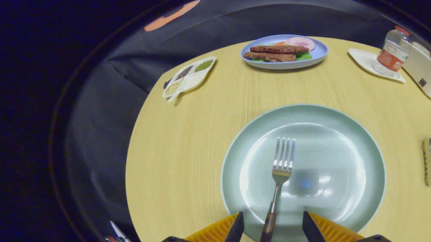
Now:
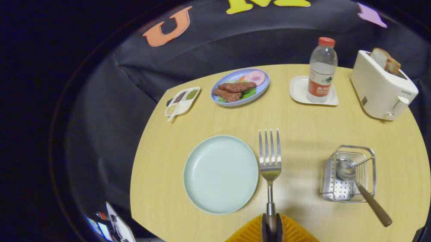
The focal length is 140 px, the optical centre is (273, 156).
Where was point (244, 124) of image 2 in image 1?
[318, 92]
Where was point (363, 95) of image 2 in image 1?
[420, 77]
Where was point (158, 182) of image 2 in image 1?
[166, 202]
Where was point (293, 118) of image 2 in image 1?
[376, 91]
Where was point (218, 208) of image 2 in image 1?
hidden
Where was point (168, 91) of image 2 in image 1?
[165, 73]
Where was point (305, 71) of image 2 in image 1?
[352, 45]
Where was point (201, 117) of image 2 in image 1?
[229, 88]
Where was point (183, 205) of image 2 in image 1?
hidden
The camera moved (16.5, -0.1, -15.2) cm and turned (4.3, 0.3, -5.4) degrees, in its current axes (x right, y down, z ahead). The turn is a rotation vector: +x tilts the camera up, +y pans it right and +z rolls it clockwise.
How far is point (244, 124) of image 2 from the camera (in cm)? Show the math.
In image 1: (318, 92)
Lens distortion: too large to triangulate
Depth by eye ≈ 36.8 cm
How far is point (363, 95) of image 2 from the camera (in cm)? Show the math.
In image 1: (420, 77)
Lens distortion: too large to triangulate
Depth by eye ≈ 30.5 cm
